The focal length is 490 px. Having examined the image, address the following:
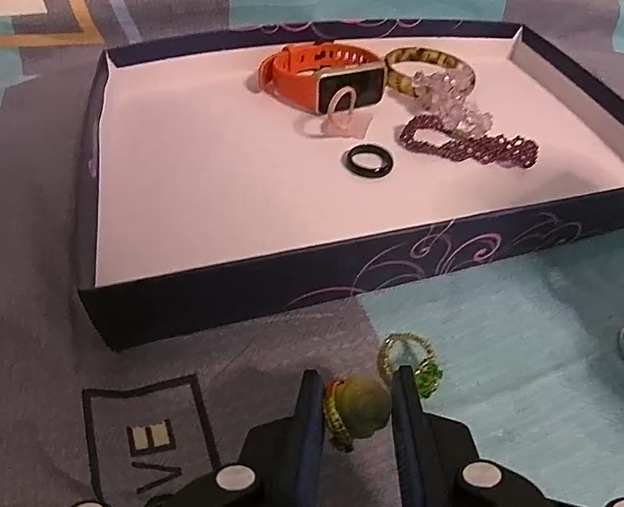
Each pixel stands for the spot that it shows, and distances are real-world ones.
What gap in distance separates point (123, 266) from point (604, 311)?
196 millimetres

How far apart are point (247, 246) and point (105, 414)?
0.08 m

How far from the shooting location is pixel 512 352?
0.532ft

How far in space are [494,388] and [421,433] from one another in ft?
0.25

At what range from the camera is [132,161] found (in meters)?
0.23

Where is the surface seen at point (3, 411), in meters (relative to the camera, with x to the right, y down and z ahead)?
(-0.106, 0.053, 0.136)

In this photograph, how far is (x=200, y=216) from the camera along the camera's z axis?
0.20 m

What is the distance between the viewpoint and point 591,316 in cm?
17.4

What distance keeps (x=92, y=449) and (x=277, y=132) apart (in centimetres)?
17.3

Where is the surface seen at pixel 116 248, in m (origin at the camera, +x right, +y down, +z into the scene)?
(-0.079, -0.002, 0.186)

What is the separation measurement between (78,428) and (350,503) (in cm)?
8.8

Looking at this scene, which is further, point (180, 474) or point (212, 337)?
point (212, 337)

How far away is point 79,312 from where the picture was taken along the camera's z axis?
0.17m

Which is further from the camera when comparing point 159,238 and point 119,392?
point 159,238

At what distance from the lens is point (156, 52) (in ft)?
0.86

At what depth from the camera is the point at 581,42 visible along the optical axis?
1.422 feet

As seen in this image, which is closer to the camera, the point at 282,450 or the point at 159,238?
the point at 282,450

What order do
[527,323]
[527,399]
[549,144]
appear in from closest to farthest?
[527,399], [527,323], [549,144]

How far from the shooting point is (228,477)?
0.08 m

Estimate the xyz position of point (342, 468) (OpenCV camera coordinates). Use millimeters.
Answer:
(8, 63, 134)

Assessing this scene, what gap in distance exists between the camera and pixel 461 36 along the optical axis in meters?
0.31

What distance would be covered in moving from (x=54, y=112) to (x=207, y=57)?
98 millimetres

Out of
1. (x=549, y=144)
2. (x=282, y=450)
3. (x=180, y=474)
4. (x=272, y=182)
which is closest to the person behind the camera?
(x=282, y=450)
